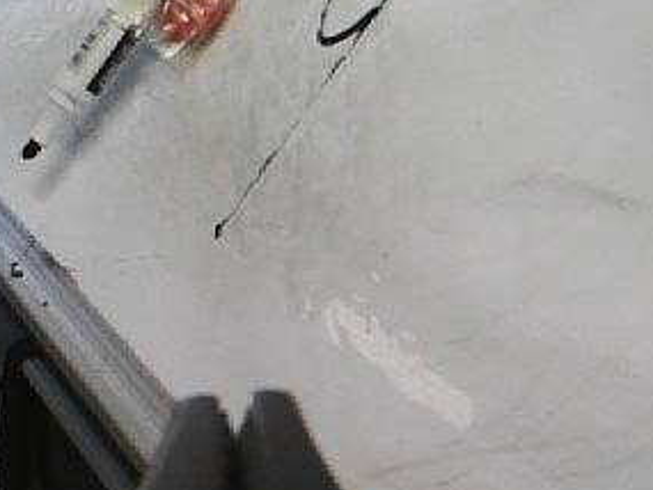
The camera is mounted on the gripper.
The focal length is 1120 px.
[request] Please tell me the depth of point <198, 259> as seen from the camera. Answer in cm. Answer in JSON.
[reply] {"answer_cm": 33.1}
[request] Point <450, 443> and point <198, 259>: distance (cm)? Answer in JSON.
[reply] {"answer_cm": 10.1}
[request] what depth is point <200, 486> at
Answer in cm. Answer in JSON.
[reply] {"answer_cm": 9.1}
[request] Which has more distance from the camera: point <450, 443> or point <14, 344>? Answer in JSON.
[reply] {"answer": "point <14, 344>"}
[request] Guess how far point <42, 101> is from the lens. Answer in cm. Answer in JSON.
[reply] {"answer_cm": 40.1}
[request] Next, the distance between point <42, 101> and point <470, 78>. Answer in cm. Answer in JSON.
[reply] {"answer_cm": 17.4}
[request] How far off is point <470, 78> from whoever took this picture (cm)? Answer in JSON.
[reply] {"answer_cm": 30.1}
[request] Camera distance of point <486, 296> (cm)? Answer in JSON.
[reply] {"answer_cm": 27.5}
